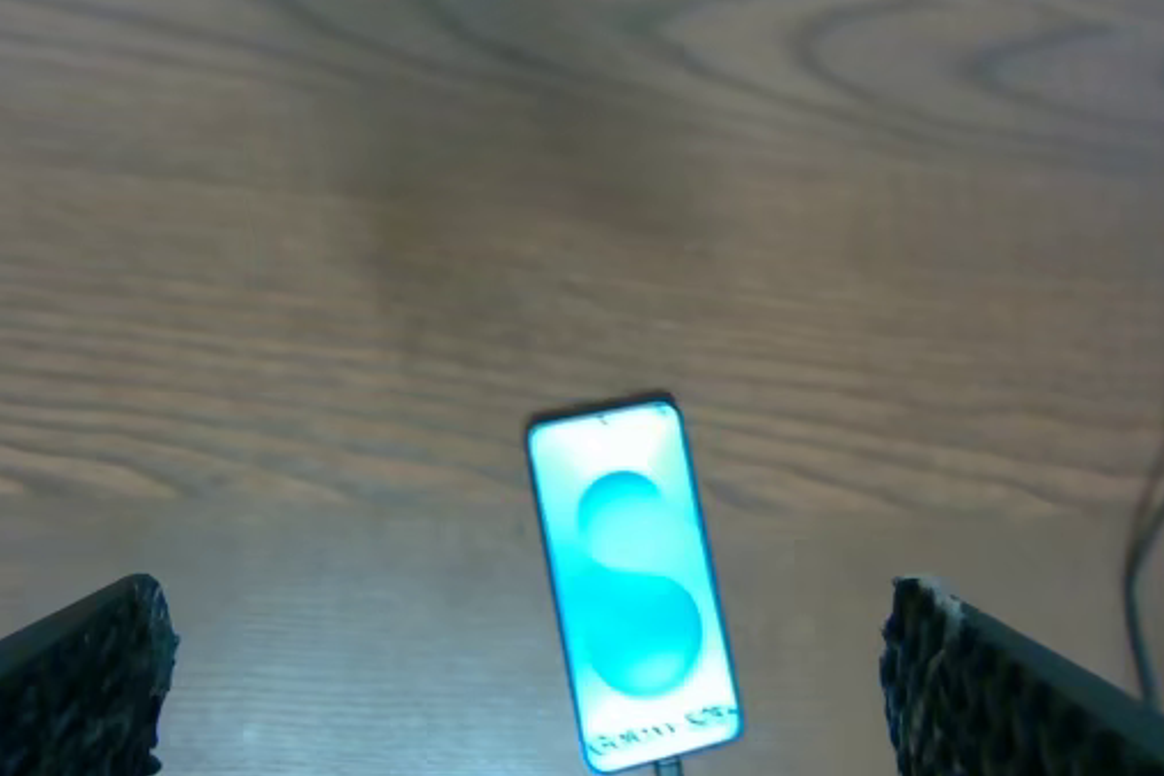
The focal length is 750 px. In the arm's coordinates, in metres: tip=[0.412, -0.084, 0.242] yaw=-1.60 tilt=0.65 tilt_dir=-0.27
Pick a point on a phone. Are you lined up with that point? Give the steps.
Phone: at (641, 627)
Spot straight below the gripper: (439, 534)
Offset right in the image ≈ 0.091 m
Offset up in the image ≈ -0.040 m
Image right, in the arm's axes = (cos(yaw), sin(yaw)) = (cos(-1.60), sin(-1.60)) = (-0.029, -1.000)
Image up, in the arm's axes = (-sin(yaw), cos(yaw)) = (1.000, -0.029)
Move = offset right · image right + offset up · image up = 0.091 · (-0.029, -1.000) + (-0.040) · (1.000, -0.029) = (-0.043, -0.090) m
Goal = tip + move = (0.412, -0.084) + (-0.043, -0.090) = (0.369, -0.174) m
Distance to move = √((-0.043)² + (-0.090)²) = 0.100 m
Lined up (within 0.02 m)? 0.100 ≥ 0.02, so no
